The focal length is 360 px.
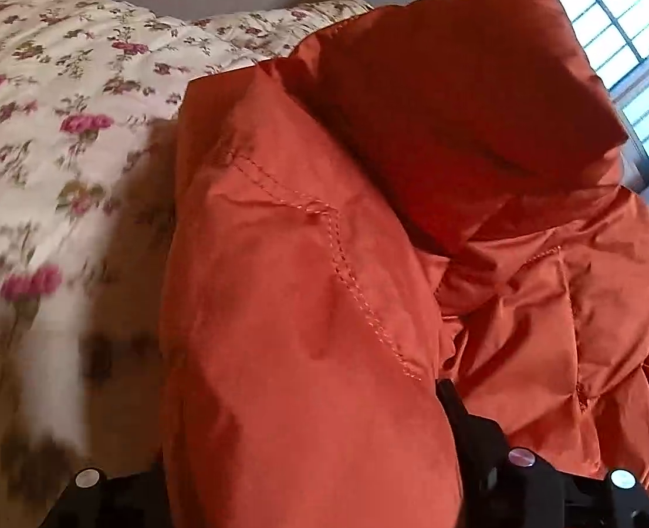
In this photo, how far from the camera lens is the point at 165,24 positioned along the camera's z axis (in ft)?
0.887

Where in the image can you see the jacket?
(310, 318)

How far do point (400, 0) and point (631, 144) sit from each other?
126.7 centimetres

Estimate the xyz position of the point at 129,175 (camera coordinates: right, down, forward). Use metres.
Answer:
(-0.099, -0.046, 0.161)

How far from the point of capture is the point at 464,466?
70mm

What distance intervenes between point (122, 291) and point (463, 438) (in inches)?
5.08

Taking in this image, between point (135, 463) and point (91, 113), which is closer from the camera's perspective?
point (135, 463)

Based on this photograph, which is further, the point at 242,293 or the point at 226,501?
the point at 242,293

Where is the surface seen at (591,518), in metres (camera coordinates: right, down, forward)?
(0.061, 0.057, 0.050)

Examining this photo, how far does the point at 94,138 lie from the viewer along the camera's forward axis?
0.161 m

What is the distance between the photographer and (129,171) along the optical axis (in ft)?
0.531

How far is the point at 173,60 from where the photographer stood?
0.788ft

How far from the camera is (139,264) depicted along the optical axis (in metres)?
0.138

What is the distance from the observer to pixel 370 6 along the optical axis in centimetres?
74.8

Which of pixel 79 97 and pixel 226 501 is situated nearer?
pixel 226 501

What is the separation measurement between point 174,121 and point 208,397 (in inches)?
7.63

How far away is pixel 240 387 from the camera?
61 mm
